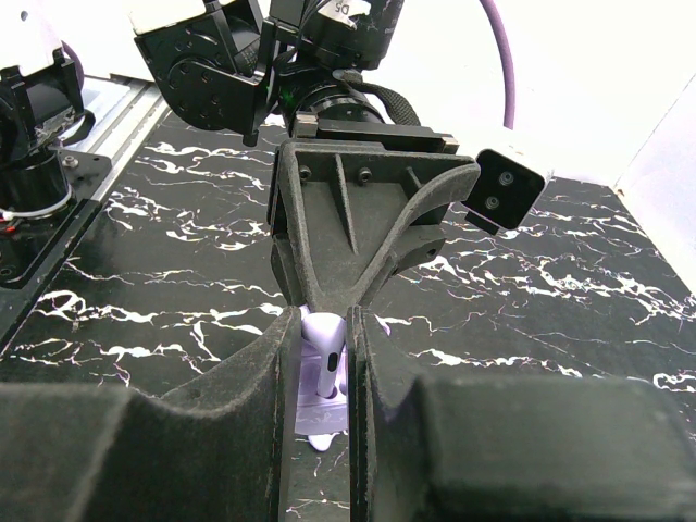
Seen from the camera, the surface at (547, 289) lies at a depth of 0.48 m.
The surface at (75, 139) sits 0.45 m from the camera.
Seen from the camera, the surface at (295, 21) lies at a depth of 0.24 m.
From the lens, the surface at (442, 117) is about 0.66 m away.
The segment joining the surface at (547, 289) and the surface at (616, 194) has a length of 0.34 m.
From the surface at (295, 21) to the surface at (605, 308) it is 0.44 m.
